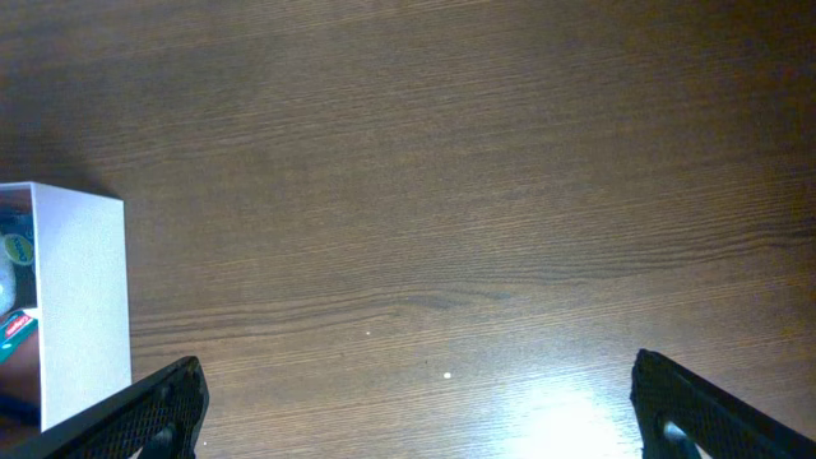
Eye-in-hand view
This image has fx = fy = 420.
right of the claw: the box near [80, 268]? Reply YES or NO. NO
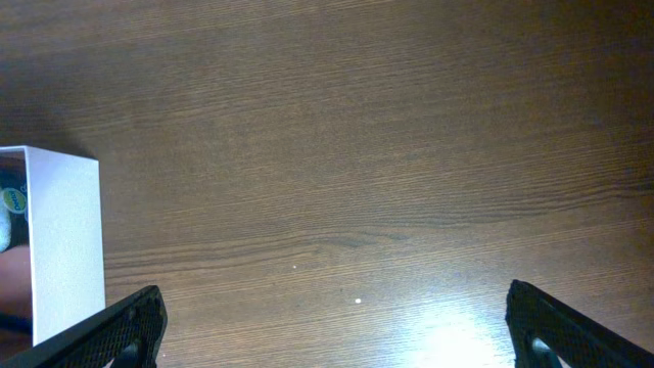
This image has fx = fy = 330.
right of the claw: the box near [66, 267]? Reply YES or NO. NO
